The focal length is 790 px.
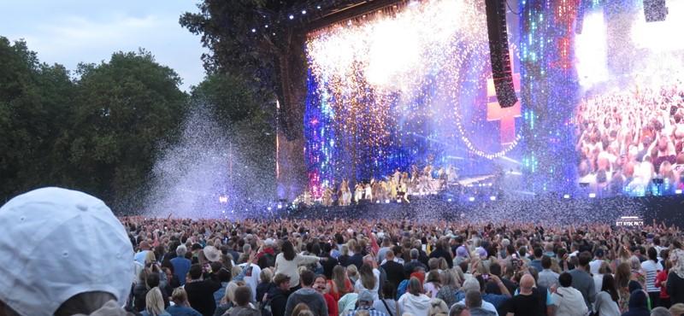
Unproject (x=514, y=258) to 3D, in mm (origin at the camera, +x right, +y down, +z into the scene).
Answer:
(1972, 1150, 9094)

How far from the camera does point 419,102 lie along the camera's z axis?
33.8m

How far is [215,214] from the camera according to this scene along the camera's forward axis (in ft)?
147

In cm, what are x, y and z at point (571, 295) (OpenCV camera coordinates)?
(205, 123, 709)

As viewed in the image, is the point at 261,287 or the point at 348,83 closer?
the point at 261,287

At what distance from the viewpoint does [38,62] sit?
173ft

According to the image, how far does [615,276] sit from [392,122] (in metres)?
26.9

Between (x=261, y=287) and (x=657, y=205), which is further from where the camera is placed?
(x=657, y=205)

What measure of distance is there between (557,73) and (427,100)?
665 cm

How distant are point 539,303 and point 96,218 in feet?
19.9

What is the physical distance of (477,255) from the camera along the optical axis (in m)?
9.30

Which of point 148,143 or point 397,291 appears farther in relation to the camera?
point 148,143

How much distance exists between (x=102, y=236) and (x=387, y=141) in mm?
33524

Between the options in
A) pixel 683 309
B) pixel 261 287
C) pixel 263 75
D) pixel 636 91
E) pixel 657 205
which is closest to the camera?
pixel 683 309

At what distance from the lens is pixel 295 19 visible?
34.3m

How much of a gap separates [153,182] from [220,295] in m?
41.2

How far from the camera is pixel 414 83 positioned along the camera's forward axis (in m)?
34.1

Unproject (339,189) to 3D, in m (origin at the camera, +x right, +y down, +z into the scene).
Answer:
(-0.10, 1.39, 35.38)

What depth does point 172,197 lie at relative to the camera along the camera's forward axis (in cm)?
4806

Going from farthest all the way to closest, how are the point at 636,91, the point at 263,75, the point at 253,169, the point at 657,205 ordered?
the point at 253,169 → the point at 263,75 → the point at 636,91 → the point at 657,205

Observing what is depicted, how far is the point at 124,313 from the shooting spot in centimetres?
102

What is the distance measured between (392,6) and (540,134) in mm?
8919

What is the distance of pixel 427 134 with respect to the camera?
33.2 metres
